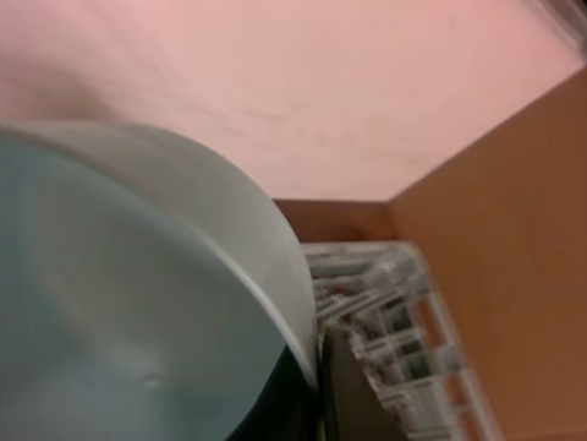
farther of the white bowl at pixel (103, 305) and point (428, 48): point (428, 48)
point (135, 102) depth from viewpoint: 12.1 in
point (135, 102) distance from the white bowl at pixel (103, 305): 8.4 in
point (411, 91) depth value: 16.5 in
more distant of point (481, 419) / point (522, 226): point (522, 226)
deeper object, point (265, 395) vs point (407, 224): point (407, 224)
